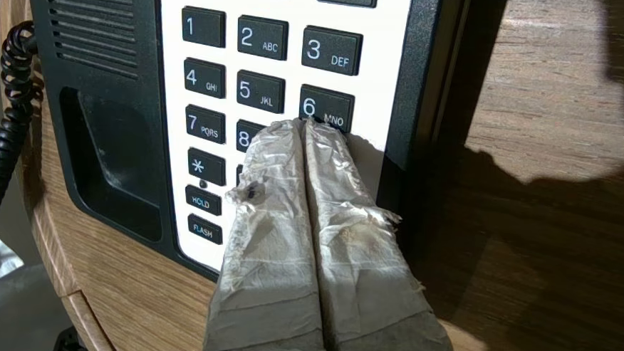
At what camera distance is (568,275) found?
5.42 inches

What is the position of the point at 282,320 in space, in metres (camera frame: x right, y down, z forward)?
(-0.005, 0.025, 0.078)

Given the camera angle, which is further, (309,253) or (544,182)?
(544,182)

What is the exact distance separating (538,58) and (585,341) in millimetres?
82

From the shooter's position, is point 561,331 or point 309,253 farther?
point 561,331

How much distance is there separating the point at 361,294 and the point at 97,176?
0.154 meters

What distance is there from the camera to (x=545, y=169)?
0.432 ft

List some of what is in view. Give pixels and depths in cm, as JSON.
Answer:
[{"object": "keys", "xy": [258, 40], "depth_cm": 11.8}]

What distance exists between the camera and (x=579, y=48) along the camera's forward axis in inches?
4.71

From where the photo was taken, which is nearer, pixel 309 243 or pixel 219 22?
pixel 309 243

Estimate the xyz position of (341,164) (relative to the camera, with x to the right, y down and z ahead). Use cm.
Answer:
(0.6, -0.3, 10.8)

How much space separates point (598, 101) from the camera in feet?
0.397

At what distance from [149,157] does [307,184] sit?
0.093 metres

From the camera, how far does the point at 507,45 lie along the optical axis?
126 millimetres

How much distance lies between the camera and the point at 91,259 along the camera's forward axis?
257mm

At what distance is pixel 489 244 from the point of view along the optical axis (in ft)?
0.479

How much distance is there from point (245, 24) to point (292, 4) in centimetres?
1.5

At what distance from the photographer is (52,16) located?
0.151m
